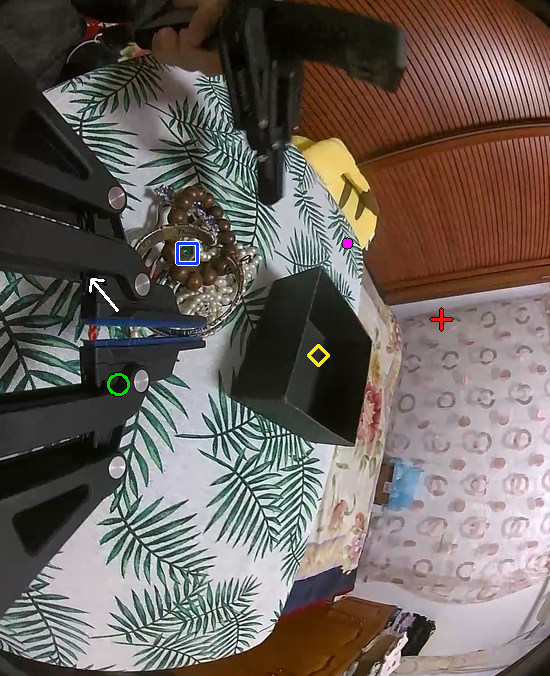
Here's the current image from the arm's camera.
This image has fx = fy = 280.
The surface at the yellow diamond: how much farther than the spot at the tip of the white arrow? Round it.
0.26 metres

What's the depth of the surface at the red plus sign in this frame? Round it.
2.00 metres

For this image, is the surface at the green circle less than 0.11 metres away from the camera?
yes

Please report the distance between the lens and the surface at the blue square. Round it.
0.18 metres

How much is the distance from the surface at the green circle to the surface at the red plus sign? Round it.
2.41 metres

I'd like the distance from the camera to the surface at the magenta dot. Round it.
0.44 metres

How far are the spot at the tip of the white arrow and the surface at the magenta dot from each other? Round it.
0.44 metres

